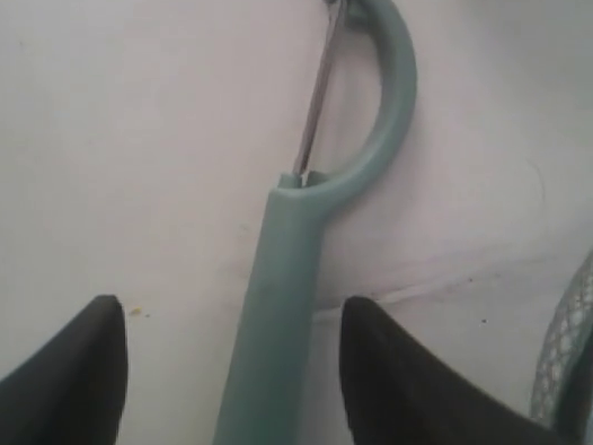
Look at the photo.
**Question:** What's the forward offset of the teal-handled peeler from the fingertips along the tool axis? [millimetres]
**Answer:** About 14mm.

**Question:** is it lined up with the teal-handled peeler within 20mm or not
**Answer:** No.

